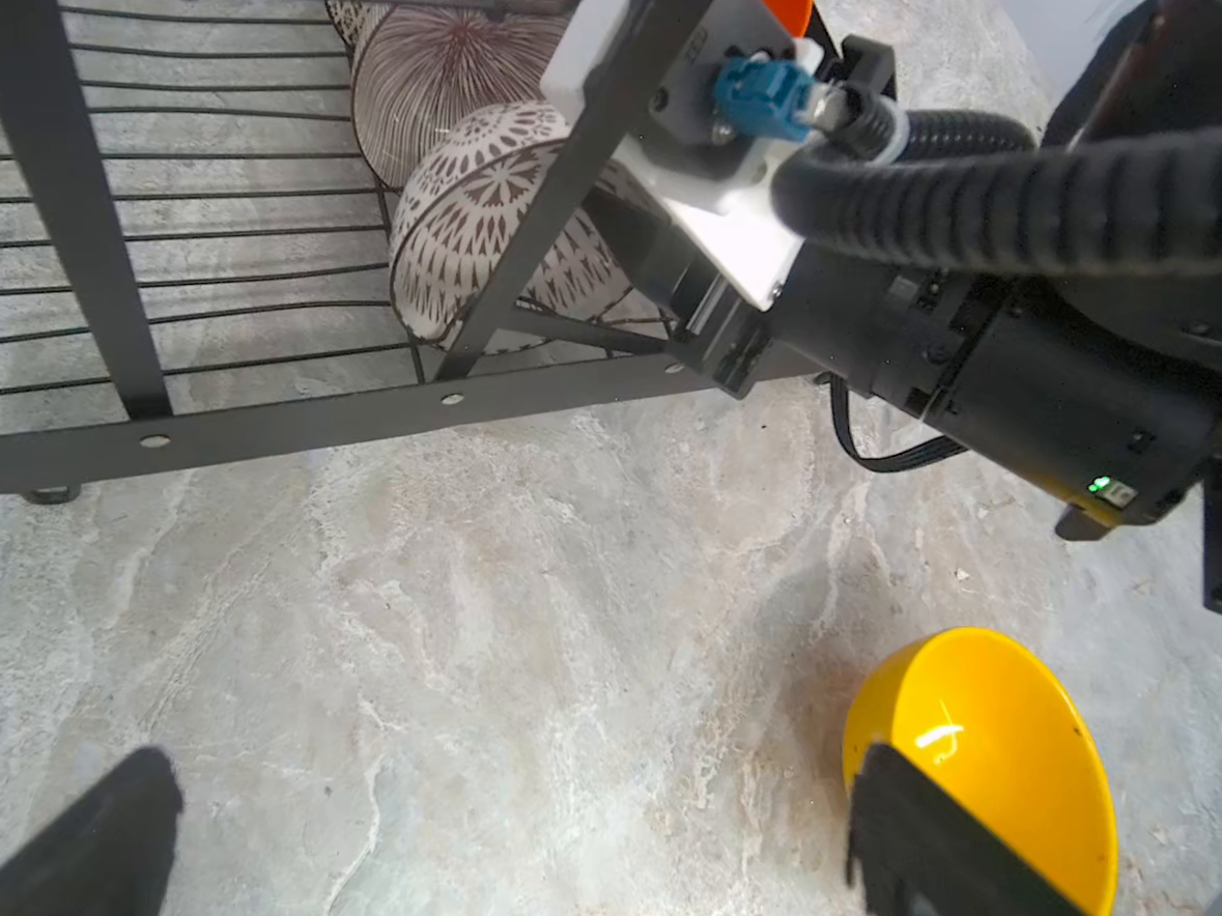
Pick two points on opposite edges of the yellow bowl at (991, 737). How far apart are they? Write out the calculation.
Physical size: about 11.1 cm
Edges: (866, 682), (1115, 813)
Size in the image = sqrt((1115 - 866)^2 + (813 - 682)^2) = 281 px
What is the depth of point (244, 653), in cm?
25.1
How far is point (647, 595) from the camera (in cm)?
31.0
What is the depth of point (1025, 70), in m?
0.590
